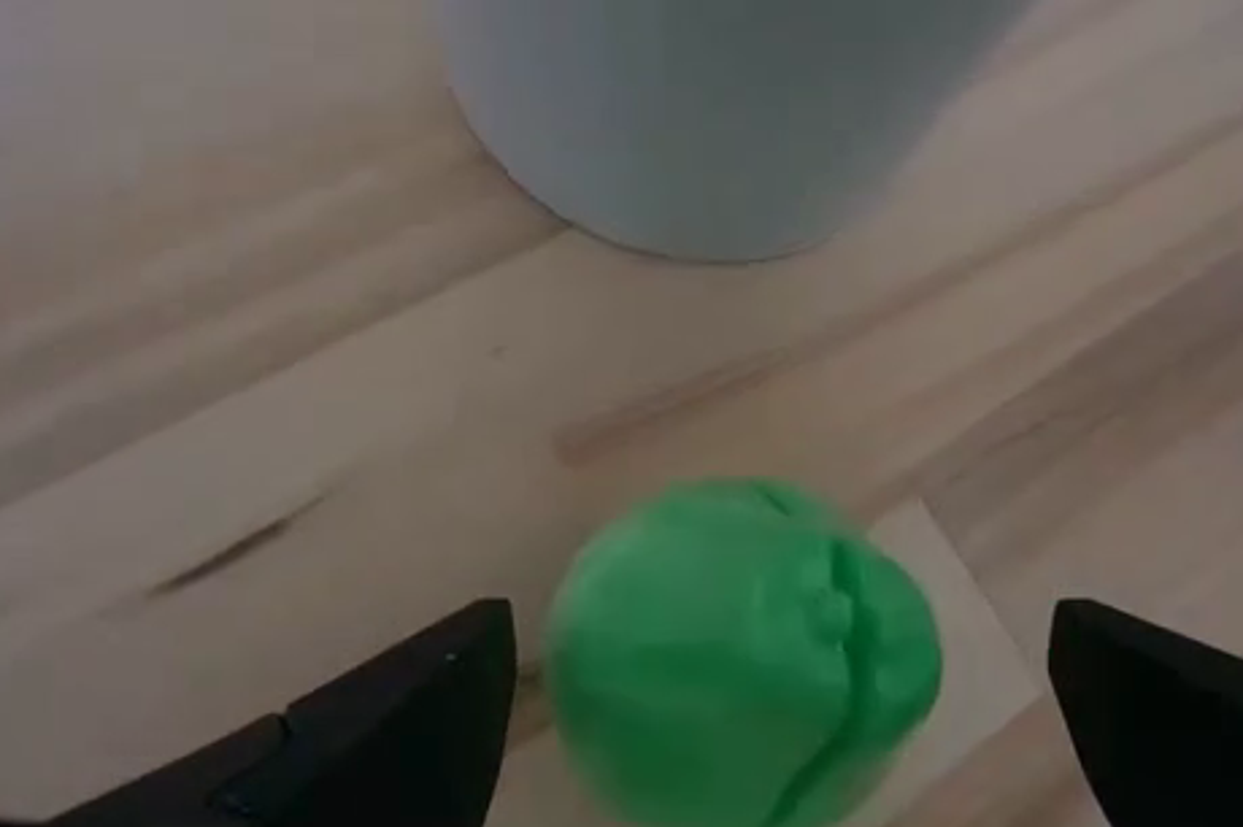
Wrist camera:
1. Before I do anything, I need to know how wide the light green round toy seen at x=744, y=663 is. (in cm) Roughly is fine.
Around 5 centimetres across.
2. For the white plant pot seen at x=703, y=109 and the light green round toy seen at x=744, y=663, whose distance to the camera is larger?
The white plant pot is the more distant one.
